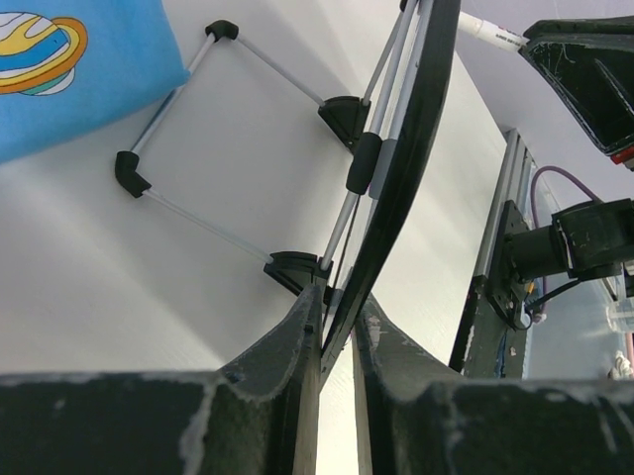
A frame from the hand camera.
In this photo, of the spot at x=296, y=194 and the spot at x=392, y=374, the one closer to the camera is the spot at x=392, y=374.
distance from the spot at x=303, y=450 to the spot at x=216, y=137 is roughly 0.24 m
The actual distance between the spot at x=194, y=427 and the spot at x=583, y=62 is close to 0.27 m.
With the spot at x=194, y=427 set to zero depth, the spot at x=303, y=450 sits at 0.04 m.
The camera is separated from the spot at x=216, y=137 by 0.28 m.
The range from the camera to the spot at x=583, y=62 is 0.22 m.
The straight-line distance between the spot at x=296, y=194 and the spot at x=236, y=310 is 0.10 m.
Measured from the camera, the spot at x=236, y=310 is 0.26 m away.
